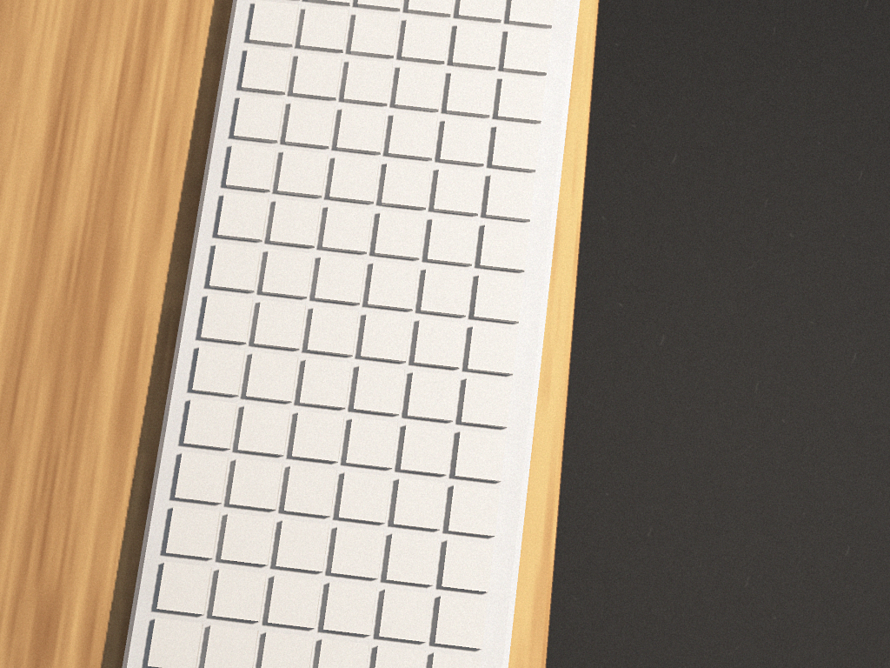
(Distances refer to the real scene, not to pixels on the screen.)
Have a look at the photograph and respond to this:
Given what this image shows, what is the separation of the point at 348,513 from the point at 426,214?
11.2 cm

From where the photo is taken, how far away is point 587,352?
136.1 cm

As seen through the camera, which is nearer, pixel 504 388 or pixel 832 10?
pixel 504 388

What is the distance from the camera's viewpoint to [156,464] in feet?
1.631

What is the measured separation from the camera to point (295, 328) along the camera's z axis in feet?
1.650

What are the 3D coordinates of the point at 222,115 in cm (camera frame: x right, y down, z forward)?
(-8.2, -8.1, 52.4)

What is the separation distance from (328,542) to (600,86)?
1.005m

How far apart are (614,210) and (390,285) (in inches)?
35.89

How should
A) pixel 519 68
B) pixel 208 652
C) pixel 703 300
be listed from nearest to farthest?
pixel 208 652, pixel 519 68, pixel 703 300

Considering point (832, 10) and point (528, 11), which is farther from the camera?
point (832, 10)

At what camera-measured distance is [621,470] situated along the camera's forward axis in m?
1.336

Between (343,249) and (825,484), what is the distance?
928 mm

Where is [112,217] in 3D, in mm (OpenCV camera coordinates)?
(-124, -44, 530)

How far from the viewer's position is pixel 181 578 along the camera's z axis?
48.4cm

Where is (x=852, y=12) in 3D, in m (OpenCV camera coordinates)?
(0.412, -0.325, 1.439)

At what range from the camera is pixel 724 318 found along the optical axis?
136.8cm

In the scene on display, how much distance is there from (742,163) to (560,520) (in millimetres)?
398

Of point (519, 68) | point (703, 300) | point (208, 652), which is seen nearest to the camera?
point (208, 652)

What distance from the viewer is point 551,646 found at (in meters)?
1.300

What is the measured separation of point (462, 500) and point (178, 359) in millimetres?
112

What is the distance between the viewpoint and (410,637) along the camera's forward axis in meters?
0.479

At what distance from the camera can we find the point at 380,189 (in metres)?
0.518
